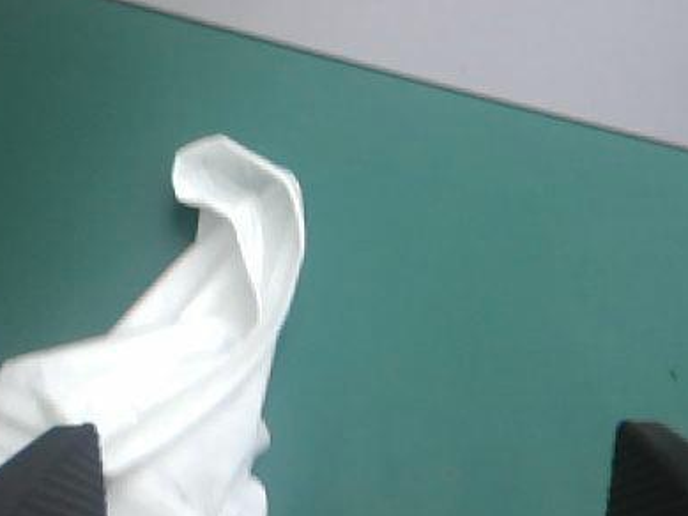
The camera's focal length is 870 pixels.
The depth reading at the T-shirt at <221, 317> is thirty-three centimetres.
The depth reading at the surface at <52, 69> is thirty-eight centimetres.
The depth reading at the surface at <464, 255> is thirty-eight centimetres.
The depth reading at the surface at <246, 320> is thirty-three centimetres.
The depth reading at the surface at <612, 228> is forty centimetres.
